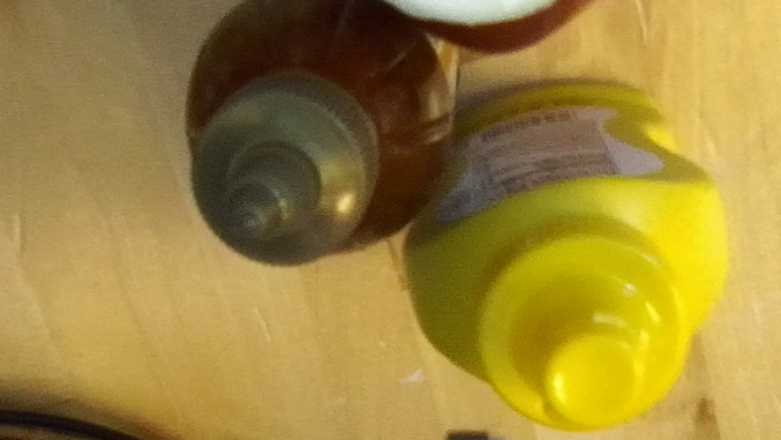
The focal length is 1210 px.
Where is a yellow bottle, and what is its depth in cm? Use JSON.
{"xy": [565, 245], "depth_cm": 22.7}
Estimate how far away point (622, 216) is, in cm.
24.0
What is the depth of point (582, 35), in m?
0.339
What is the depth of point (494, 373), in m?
0.234
